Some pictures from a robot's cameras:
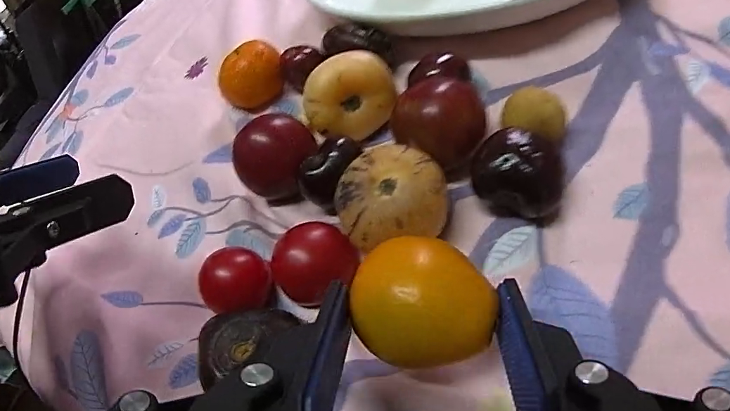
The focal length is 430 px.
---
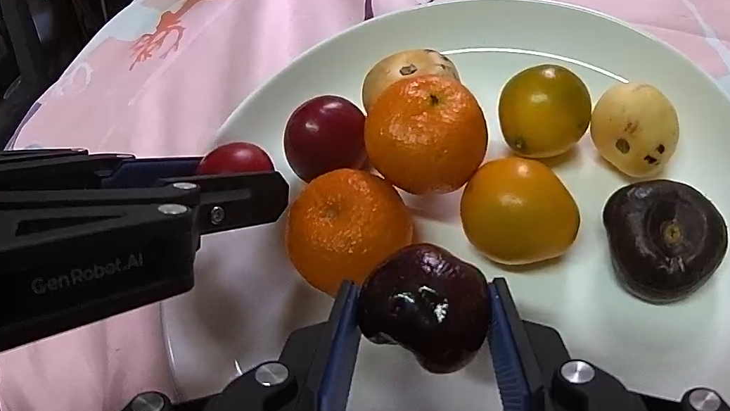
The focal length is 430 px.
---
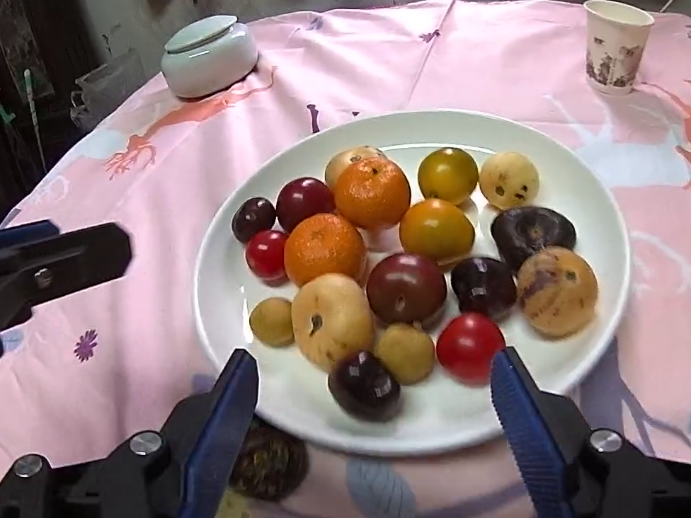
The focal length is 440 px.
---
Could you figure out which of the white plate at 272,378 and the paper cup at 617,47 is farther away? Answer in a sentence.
Of the white plate at 272,378 and the paper cup at 617,47, the more remote from the camera is the paper cup.

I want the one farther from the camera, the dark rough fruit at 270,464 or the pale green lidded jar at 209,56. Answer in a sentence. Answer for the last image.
In terms of distance to the camera, between the dark rough fruit at 270,464 and the pale green lidded jar at 209,56 the larger belongs to the pale green lidded jar.

